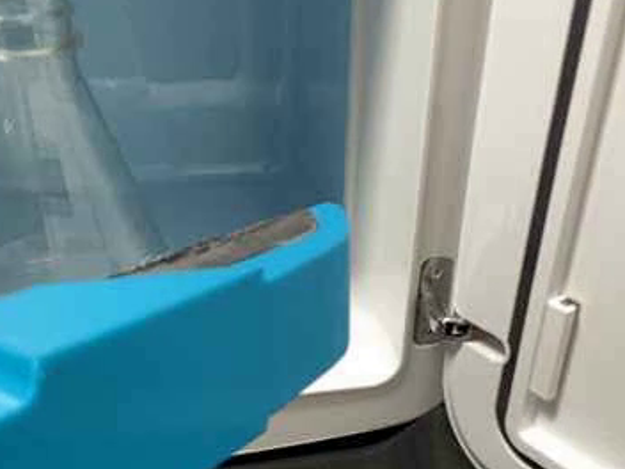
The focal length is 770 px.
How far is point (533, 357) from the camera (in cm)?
23.6
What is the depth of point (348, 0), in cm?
30.3
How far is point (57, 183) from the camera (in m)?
0.261
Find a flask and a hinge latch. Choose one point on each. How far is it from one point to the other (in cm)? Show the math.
Flask: pixel (47, 210), depth ≈ 26.2 cm
Hinge latch: pixel (437, 322), depth ≈ 26.1 cm
Gap across the image ≈ 13.7 cm
Depth gap = 26.2 − 26.1 = 0.1 cm
Distance = √(gap across the image² + depth gap²) = √(13.7² + 0.1²) = 13.7 cm
